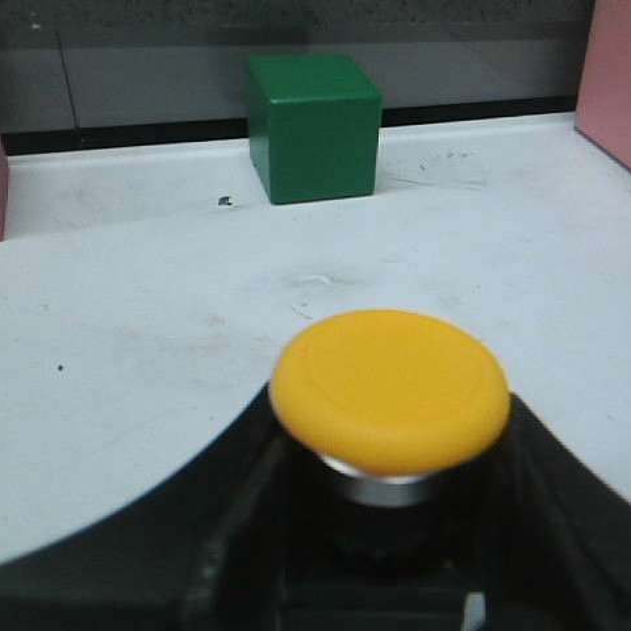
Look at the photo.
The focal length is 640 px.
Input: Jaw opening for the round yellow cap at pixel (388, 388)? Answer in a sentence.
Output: The width across the round yellow cap at pixel (388, 388) works out to 3.9 centimetres.
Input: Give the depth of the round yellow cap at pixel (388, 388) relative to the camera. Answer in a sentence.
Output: The round yellow cap at pixel (388, 388) has a depth from the camera of 10.2 centimetres.
